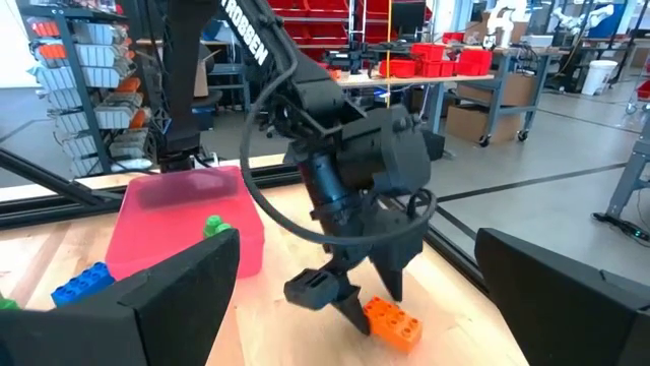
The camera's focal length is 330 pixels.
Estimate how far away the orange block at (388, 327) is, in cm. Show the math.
Actual size: about 3.4 cm
Opposite edges: (382, 338), (399, 310)
Size in pixels = sqrt((399 - 382)^2 + (338 - 310)^2) = 33 px
Distance from the camera = focal length * actual size / size in pixels = 330 * 3.4 / 33 = 34.0 cm
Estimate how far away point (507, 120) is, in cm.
341.5
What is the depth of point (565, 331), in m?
0.07
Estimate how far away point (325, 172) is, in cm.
32.3
